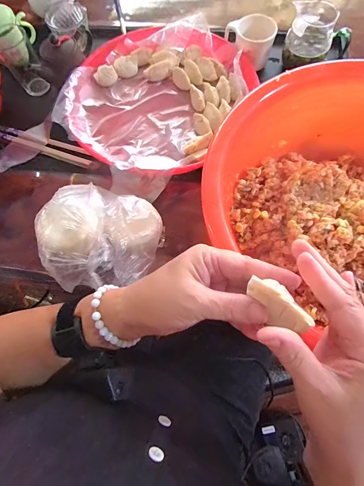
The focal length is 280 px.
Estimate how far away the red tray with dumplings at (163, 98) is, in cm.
54.8
